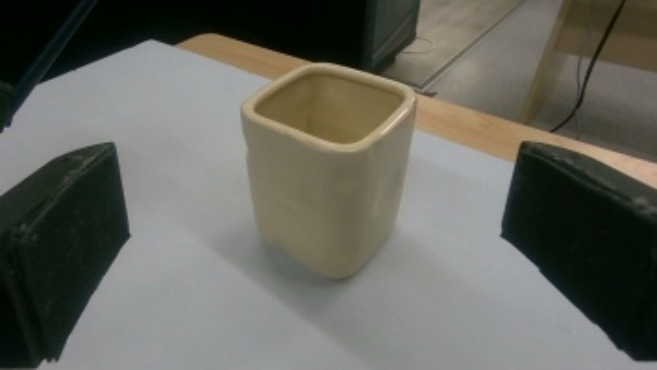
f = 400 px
From the camera, how far is the cup (m)?
It's about 0.278 meters away.

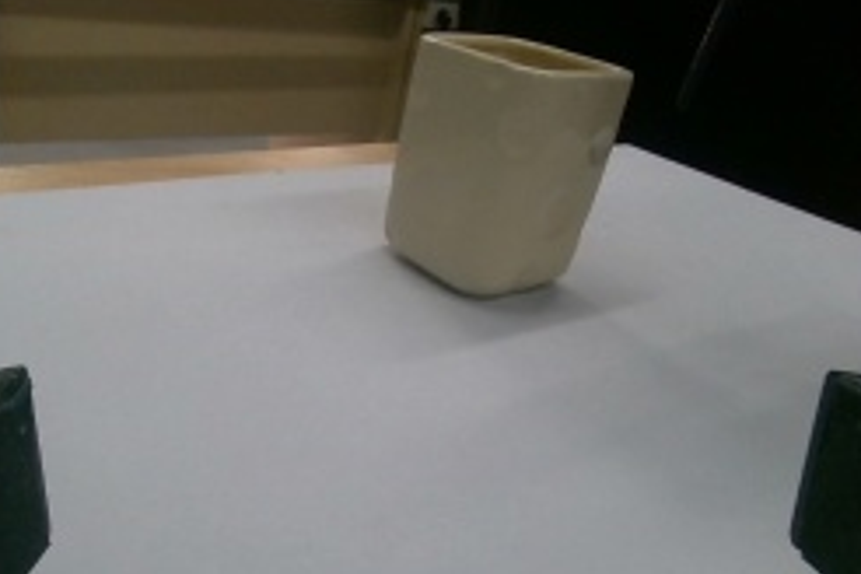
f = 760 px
From the camera, how far is the cup (m)?
It's about 0.321 meters away.

